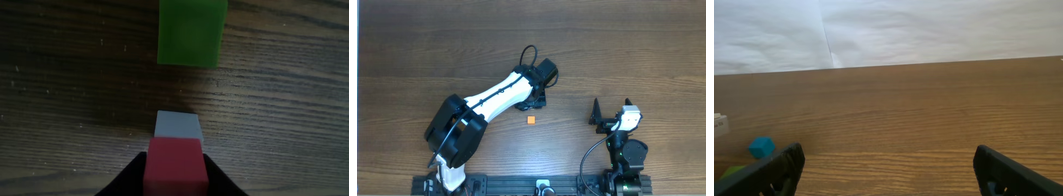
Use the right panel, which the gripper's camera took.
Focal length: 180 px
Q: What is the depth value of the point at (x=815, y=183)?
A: 27.0 centimetres
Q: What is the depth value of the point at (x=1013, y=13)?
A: 51.9 centimetres
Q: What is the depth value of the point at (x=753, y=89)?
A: 55.3 centimetres
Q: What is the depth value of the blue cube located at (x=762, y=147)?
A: 30.9 centimetres
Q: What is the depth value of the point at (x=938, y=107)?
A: 40.5 centimetres
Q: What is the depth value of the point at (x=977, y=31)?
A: 55.2 centimetres
